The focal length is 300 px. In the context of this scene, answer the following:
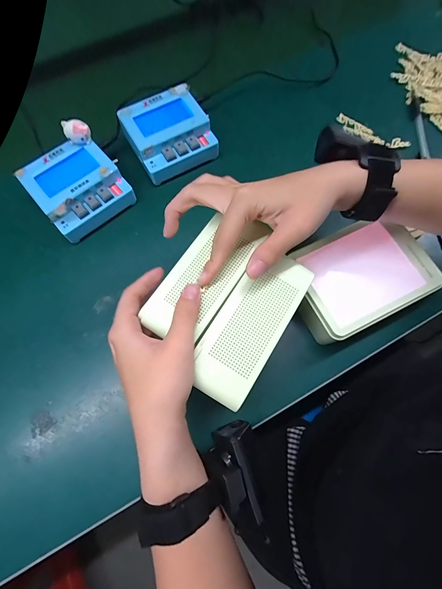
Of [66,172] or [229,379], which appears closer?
[229,379]

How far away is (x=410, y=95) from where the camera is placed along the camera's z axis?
0.45 meters

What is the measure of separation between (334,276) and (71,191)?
0.32m

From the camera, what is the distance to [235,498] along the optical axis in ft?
0.72

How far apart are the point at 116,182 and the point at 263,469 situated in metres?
0.47

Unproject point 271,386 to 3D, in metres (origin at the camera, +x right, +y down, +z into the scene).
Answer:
(0.057, 0.105, 0.338)

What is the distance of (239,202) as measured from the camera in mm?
231

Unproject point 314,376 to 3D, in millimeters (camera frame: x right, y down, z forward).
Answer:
(106, 94, 338)

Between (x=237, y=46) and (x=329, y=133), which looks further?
(x=237, y=46)

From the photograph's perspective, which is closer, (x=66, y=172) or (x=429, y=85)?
(x=66, y=172)

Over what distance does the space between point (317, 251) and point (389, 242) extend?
0.08 meters

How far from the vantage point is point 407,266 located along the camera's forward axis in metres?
0.31

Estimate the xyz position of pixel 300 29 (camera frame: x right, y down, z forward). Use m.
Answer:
(0.145, -0.483, 0.542)

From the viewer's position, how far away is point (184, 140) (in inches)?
15.32

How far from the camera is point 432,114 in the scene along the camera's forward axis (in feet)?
1.45

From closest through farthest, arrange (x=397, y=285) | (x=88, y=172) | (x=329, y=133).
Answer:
(x=329, y=133) < (x=397, y=285) < (x=88, y=172)

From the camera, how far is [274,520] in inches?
17.22

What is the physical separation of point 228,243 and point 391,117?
1.291 feet

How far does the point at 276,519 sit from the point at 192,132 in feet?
1.83

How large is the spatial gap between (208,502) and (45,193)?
1.195 ft

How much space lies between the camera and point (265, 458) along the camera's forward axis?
47.7cm

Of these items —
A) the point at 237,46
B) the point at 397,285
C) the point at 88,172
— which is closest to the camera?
the point at 397,285

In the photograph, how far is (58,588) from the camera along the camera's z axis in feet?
2.42
